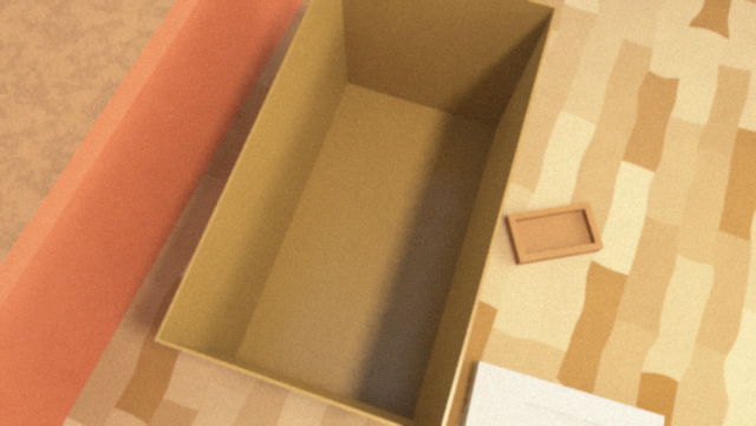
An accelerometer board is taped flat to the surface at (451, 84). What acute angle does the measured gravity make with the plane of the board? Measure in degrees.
0
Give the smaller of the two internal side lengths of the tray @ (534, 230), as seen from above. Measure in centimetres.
4.5
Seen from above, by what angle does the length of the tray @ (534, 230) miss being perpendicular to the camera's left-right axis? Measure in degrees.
78
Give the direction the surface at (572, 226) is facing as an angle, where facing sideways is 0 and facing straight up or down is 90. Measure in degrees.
90
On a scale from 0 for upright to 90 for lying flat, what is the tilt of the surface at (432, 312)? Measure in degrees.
90
